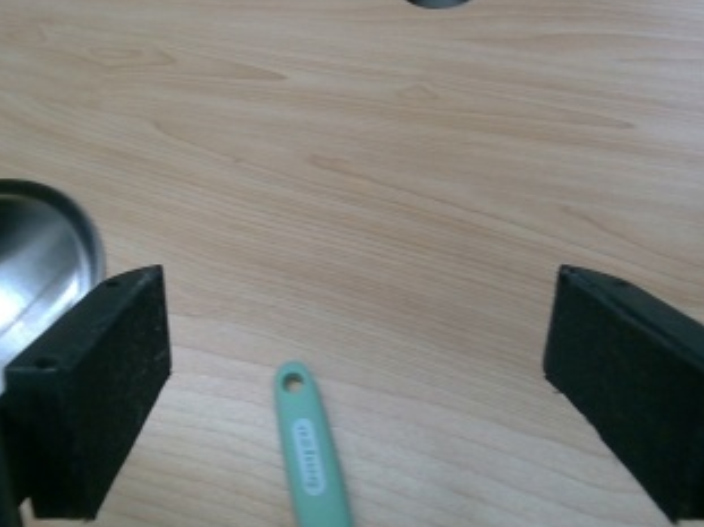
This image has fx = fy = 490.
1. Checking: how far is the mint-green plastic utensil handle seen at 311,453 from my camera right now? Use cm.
16.2
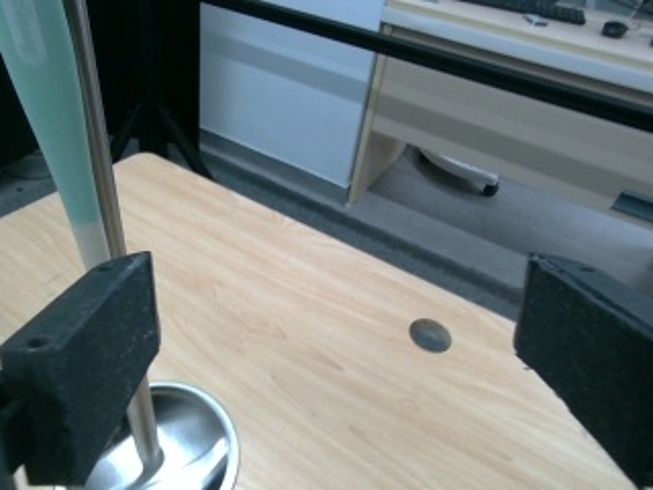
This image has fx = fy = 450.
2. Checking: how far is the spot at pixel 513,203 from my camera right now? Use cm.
198.1
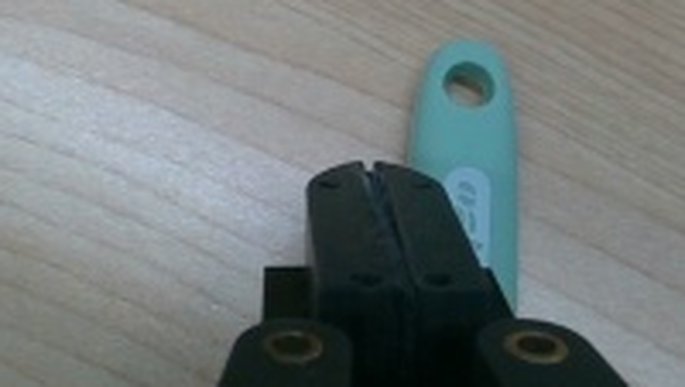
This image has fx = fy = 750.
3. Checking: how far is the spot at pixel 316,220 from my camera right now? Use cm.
8.8
